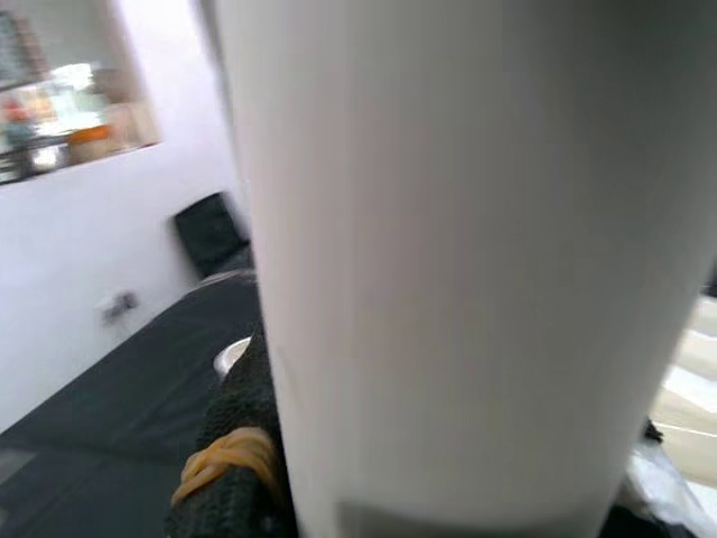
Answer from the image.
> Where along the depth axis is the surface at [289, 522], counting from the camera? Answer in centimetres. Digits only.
7.0
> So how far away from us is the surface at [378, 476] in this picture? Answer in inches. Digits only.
2.4
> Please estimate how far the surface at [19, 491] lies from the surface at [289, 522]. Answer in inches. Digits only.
17.5
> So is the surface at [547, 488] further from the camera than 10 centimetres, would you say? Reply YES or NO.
NO
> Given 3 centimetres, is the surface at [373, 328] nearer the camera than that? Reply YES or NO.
NO
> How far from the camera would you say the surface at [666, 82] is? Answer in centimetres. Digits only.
4.2
